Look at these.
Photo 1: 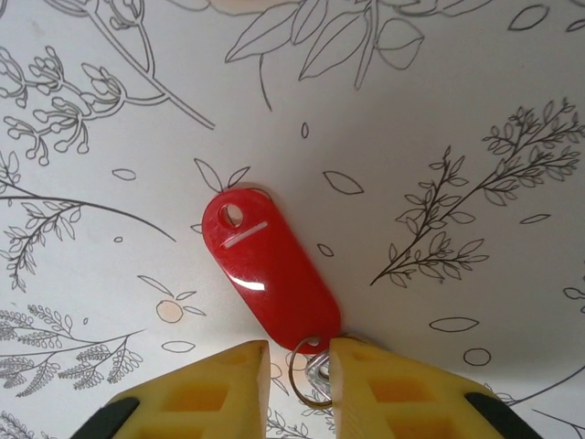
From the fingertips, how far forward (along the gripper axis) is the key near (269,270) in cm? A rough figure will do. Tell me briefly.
Around 1 cm to go.

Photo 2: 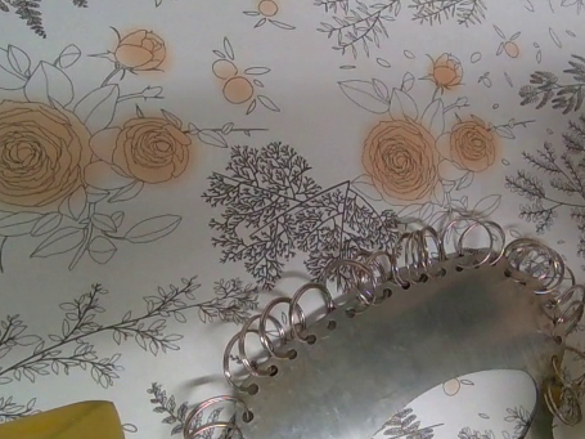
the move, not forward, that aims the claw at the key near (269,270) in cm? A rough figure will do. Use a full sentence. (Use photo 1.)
Move 1 cm to the left and 2 cm up to align with the key near (269,270).

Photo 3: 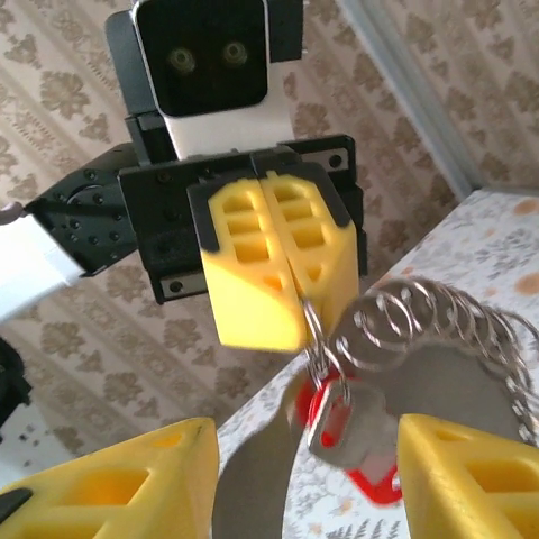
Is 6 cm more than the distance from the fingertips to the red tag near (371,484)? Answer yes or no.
Yes.

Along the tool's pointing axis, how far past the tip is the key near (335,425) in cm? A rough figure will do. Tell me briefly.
2 cm forward.

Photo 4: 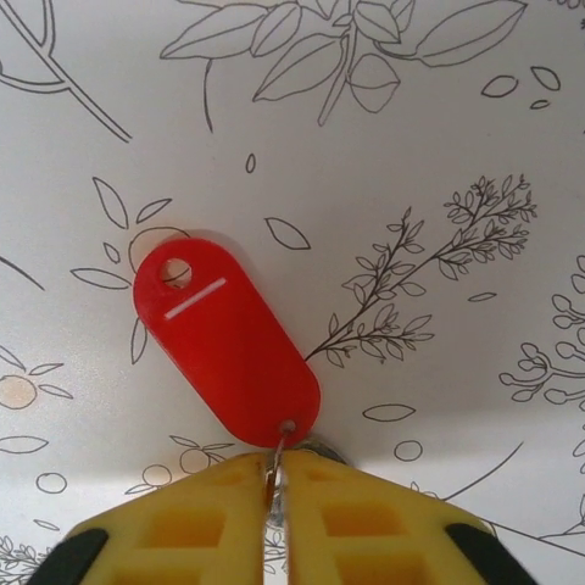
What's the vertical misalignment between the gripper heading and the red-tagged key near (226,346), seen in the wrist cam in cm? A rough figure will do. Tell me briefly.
Around 2 cm up, I think.

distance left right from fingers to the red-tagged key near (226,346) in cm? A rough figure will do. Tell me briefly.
From here, 1 cm to the left.

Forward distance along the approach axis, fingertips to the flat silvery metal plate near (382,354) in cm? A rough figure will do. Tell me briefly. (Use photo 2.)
Something like 10 cm.

